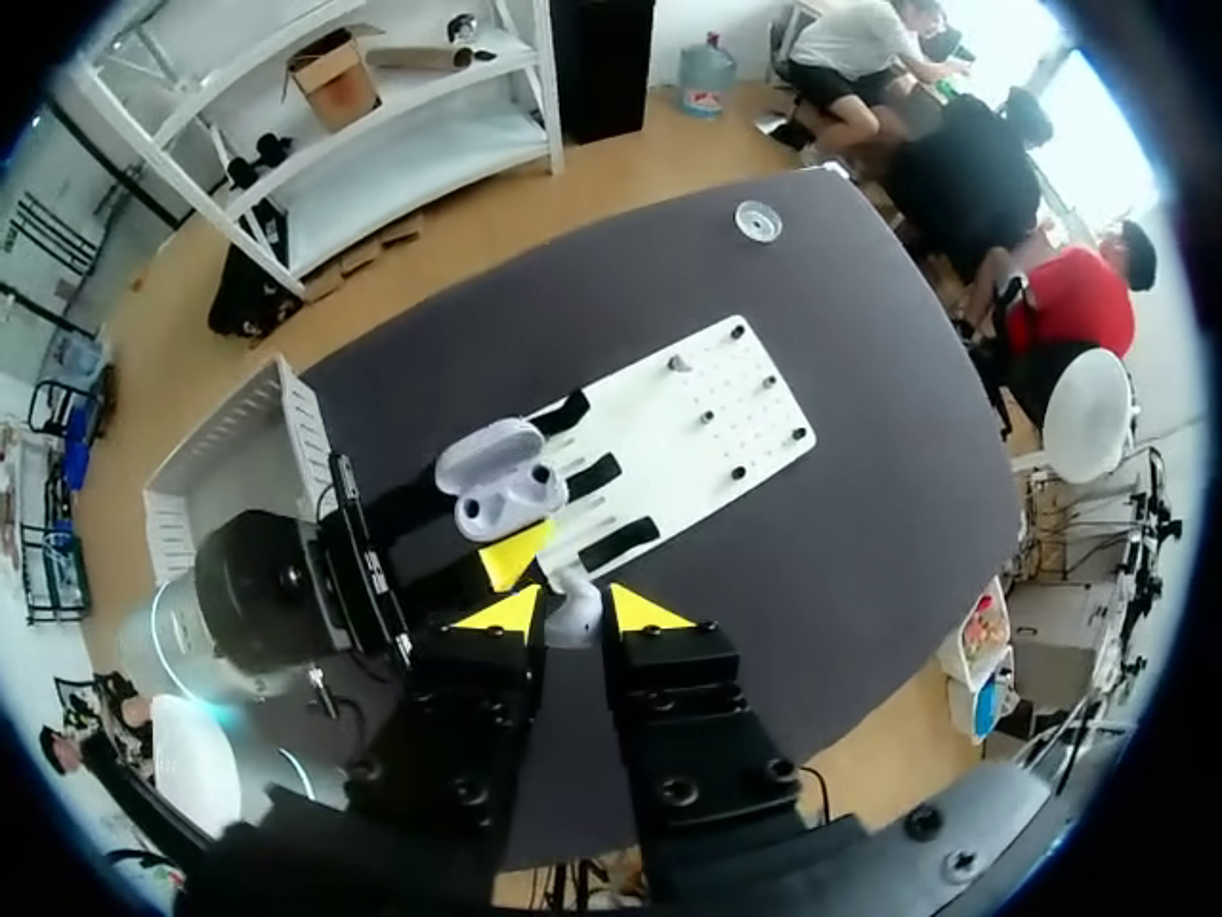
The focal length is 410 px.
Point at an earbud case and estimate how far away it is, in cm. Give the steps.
Location: (493, 488)
Edges: (476, 430), (522, 527)
Apparent size = √((522 - 476)² + (527 - 430)²) = 107 px
Real size ≈ 4.4 cm
Distance from the camera = focal length × real size / apparent size = 410 × 4.4 / 107 = 16.9 cm
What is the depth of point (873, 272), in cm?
41.8
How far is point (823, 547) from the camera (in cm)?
35.2
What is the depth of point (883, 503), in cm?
35.9
